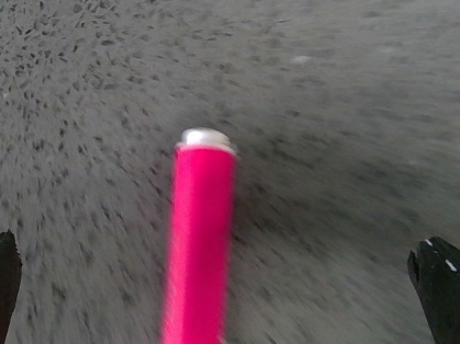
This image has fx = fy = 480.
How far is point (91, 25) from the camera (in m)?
0.160
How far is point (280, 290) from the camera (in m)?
0.131
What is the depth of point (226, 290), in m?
0.133
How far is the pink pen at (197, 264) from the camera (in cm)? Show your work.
Actual span ≈ 1.6 cm
Endpoints: (167, 262), (227, 267)
Span in the image = √((227 - 167)² + (267 - 262)²) = 60 px
Distance = focal length · actual span / span in the image = 480 · 1.6 / 60 = 12.8 cm
